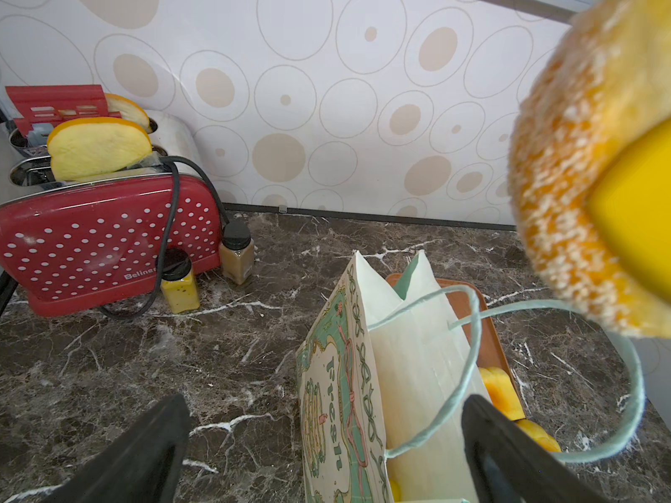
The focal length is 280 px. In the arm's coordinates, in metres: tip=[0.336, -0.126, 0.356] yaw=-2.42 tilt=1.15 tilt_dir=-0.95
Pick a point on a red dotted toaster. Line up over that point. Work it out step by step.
Red dotted toaster: at (69, 236)
Going straight down, the gripper lands at: (262, 468)
Offset right in the image ≈ -0.251 m
Offset up in the image ≈ 0.193 m
Image right, in the arm's axes = (cos(yaw), sin(yaw)) = (cos(-2.42), sin(-2.42)) = (-0.751, -0.661)
Image up, in the arm's axes = (-sin(yaw), cos(yaw)) = (0.661, -0.751)
Move = offset right × image right + offset up × image up = -0.251 × (-0.751, -0.661) + 0.193 × (0.661, -0.751) = (0.316, 0.021) m
Goal = tip + move = (0.336, -0.126) + (0.316, 0.021) = (0.652, -0.105) m
Distance to move = √(0.316² + 0.021²) = 0.317 m
Already lined up (within 0.02 m)? 0.317 ≥ 0.02, so no
